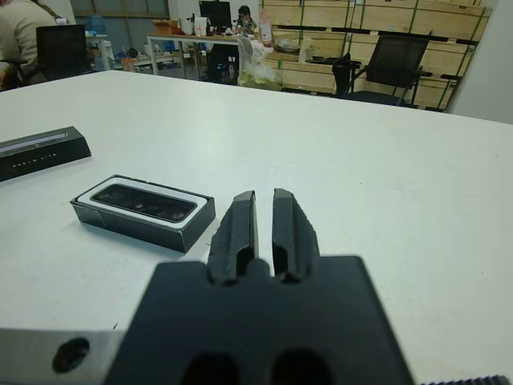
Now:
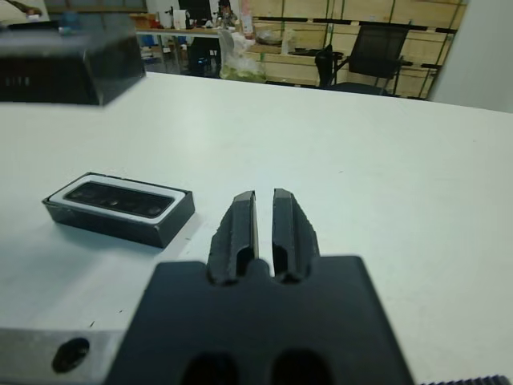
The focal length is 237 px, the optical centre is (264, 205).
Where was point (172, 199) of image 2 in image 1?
[195, 204]
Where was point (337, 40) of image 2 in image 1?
[355, 49]
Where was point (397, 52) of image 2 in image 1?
[416, 62]
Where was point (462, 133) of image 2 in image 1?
[486, 148]
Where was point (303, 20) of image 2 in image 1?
[322, 29]
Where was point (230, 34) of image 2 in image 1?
[249, 42]
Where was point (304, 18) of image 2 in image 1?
[322, 27]
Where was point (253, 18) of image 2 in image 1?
[272, 27]
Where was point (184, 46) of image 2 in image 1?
[204, 52]
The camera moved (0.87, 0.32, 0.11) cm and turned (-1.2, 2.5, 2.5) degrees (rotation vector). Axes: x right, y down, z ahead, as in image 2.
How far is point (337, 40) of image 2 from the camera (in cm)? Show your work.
In image 1: (355, 49)
Lens distortion: small
With the camera's turn undone = (355, 49) rotated by (1.2, -2.5, -2.5) degrees = (338, 41)
Disparity in x = 338 - 337 = 1 px, too small to triangulate
Estimated depth ≈ 228.0 cm
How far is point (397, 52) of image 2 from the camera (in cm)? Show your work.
In image 1: (416, 62)
Lens distortion: small
With the camera's turn undone = (416, 62) rotated by (1.2, -2.5, -2.5) degrees = (397, 53)
Disparity in y = 53 - 52 = 1 px, too small to triangulate
Estimated depth ≈ 194.1 cm
